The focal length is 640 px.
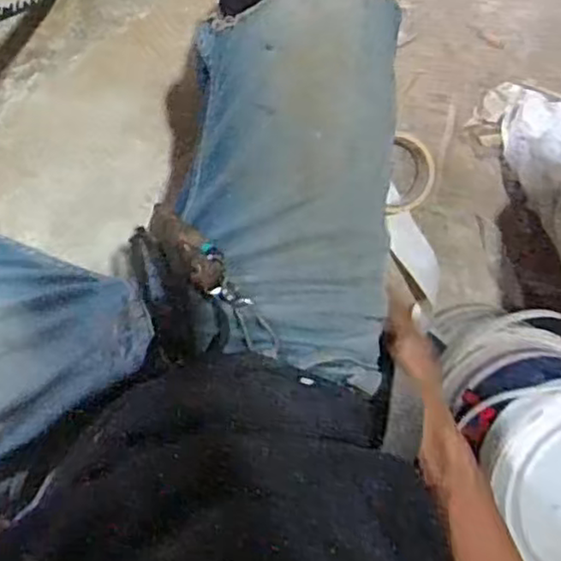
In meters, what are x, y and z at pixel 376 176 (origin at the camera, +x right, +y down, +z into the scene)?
(0.069, -0.082, 0.497)

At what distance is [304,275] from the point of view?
0.490 m

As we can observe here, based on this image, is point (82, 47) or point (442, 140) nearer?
point (82, 47)

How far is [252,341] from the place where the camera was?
0.493 metres

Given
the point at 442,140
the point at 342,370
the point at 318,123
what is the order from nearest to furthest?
the point at 318,123
the point at 342,370
the point at 442,140

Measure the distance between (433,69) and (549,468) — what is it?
421mm

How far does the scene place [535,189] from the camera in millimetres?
780

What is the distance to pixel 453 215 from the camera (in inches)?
32.71

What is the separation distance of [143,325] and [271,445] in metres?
0.120

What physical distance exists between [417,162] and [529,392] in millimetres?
268

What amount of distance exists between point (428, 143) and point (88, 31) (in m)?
0.419

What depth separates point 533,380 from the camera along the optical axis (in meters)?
0.678

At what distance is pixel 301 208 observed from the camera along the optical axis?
0.473 m

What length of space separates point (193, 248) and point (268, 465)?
15.7cm

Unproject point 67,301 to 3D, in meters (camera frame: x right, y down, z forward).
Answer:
(-0.166, 0.015, 0.482)

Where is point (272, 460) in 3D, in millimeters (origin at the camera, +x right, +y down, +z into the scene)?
(-10, 111, 450)

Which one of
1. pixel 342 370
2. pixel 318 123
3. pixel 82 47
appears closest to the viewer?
pixel 318 123

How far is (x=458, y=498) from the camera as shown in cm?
52.3

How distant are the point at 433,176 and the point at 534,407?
0.910 ft

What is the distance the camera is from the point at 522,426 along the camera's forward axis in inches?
24.88

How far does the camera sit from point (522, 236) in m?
0.865
